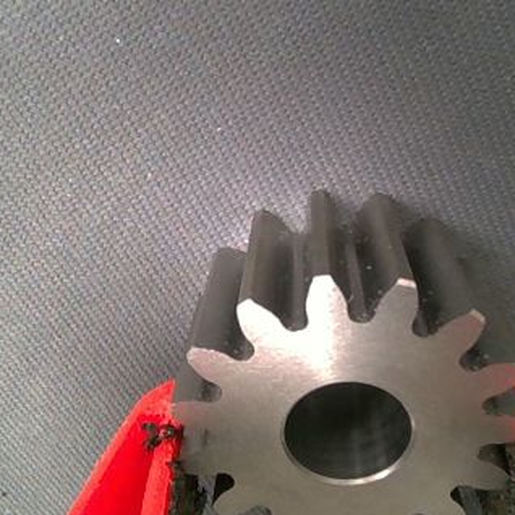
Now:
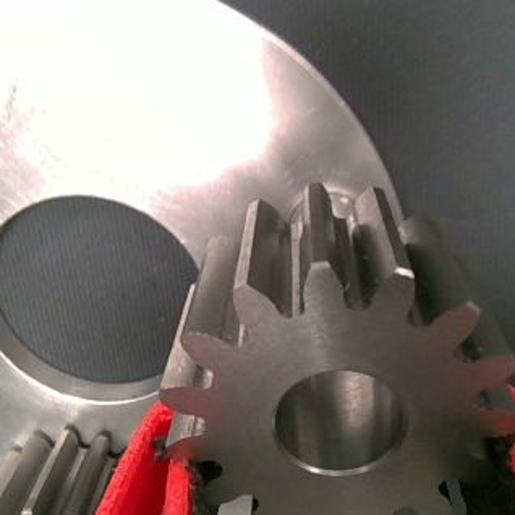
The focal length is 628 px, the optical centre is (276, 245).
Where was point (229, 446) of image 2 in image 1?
moved
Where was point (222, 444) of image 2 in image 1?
moved
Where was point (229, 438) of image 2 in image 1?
moved
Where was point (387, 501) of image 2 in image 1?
on the gripper
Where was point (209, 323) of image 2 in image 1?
on the gripper
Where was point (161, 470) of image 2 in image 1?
on the gripper
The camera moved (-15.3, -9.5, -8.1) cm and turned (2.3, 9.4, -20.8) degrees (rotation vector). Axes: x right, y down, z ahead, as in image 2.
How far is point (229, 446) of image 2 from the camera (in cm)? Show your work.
Same point in image 1: it moved, so can't triangulate
Depth by eye ≈ 7.4 cm
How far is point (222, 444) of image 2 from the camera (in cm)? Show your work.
Same point in image 1: it moved, so can't triangulate
Depth by eye ≈ 7.4 cm
